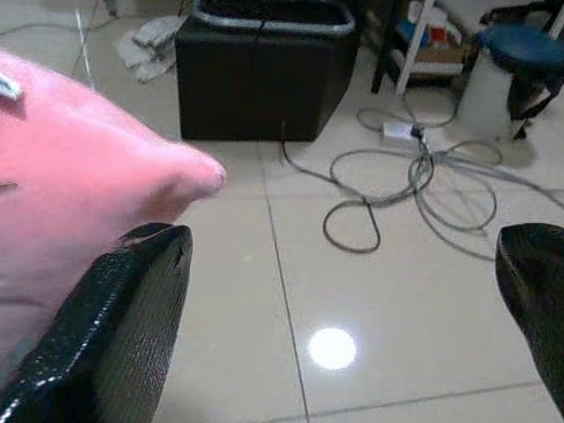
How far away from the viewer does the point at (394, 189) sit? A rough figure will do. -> 48 in
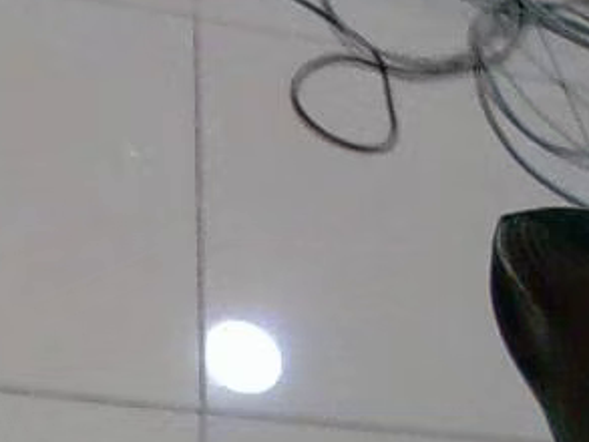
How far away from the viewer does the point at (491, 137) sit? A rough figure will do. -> 42 in
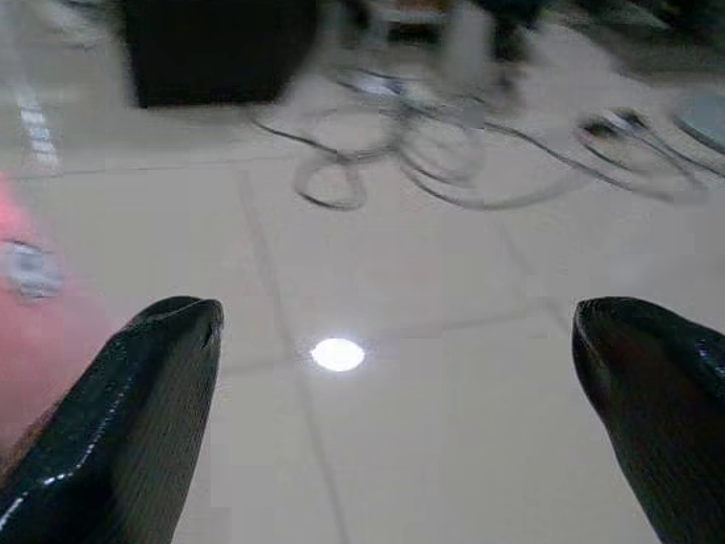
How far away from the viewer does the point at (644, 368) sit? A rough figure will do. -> 3 in
